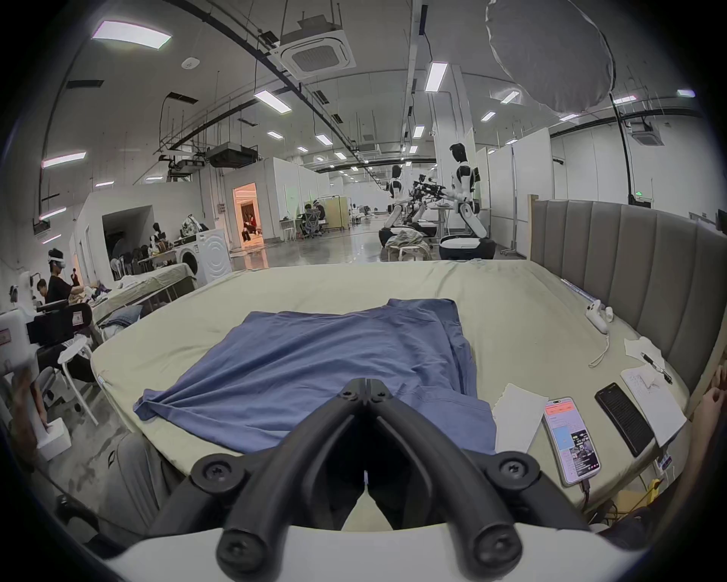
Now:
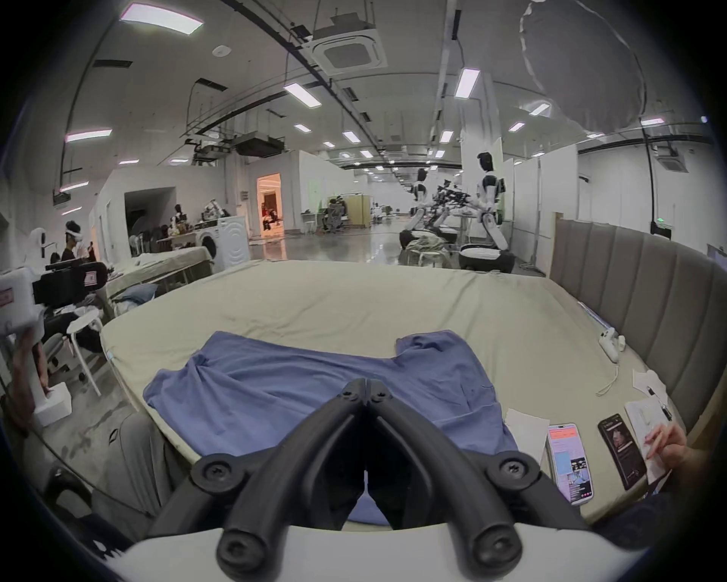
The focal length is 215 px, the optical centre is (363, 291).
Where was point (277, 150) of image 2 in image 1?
[251, 160]
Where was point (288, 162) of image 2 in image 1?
[262, 171]
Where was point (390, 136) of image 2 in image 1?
[362, 136]
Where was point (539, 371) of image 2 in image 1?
[529, 349]
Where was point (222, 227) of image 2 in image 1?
[202, 242]
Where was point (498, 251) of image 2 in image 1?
[477, 240]
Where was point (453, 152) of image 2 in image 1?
[426, 146]
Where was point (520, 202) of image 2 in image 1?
[495, 189]
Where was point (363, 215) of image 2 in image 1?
[342, 217]
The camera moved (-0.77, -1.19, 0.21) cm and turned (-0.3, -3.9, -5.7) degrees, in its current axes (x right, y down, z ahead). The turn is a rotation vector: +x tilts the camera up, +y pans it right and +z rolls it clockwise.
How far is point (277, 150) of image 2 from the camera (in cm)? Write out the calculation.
Match in image 1: (251, 160)
Lens distortion: too large to triangulate
Depth: about 625.5 cm
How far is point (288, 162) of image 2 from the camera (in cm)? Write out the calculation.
Match in image 1: (262, 171)
Lens distortion: too large to triangulate
Depth: about 656.5 cm
